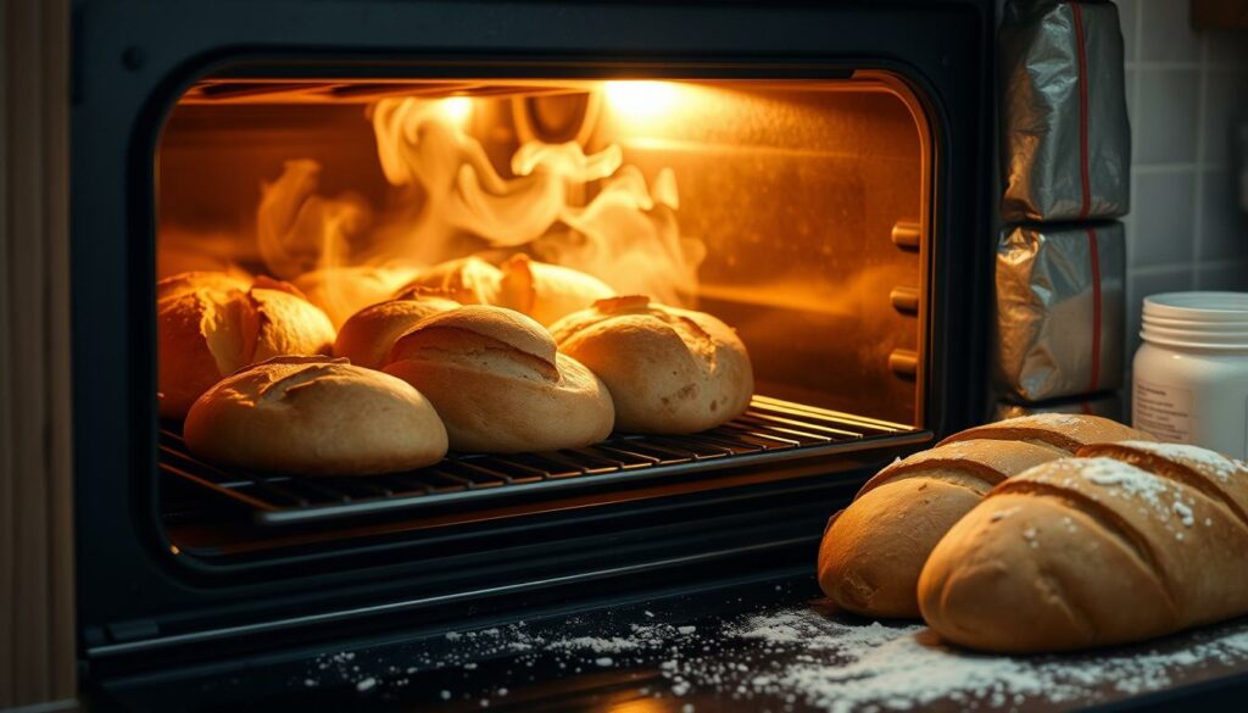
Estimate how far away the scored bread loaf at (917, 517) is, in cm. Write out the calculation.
Edge pixels: (993, 439), (840, 609)
Actual size ≈ 17.4 cm
Size in the image = √((993 − 840)² + (609 − 439)²) = 229 px
Focal length ≈ 1600 px
Distance from the camera = focal length × actual size ÷ size in the image = 1600 × 17.4 ÷ 229 = 121.6 cm
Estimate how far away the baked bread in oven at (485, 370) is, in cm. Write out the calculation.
Edge pixels: (384, 372), (592, 372)
Actual size ≈ 17.7 cm
Size in the image = 592 − 384 = 208 px
Distance from the camera = focal length × actual size ÷ size in the image = 1600 × 17.7 ÷ 208 = 136.2 cm
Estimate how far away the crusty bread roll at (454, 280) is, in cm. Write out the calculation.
Edge pixels: (392, 296), (499, 298)
Actual size ≈ 11.6 cm
Size in the image = √((499 − 392)² + (298 − 296)²) = 107 px
Distance from the camera = focal length × actual size ÷ size in the image = 1600 × 11.6 ÷ 107 = 173.5 cm
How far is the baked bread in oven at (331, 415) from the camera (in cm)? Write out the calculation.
Edge pixels: (183, 422), (443, 422)
Actual size ≈ 20.4 cm
Size in the image = 443 − 183 = 260 px
Distance from the camera = focal length × actual size ÷ size in the image = 1600 × 20.4 ÷ 260 = 125.5 cm
